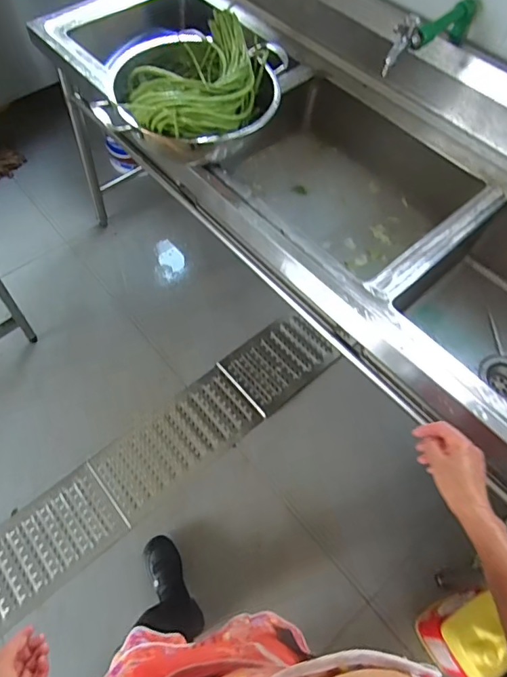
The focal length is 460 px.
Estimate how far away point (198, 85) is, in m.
0.819
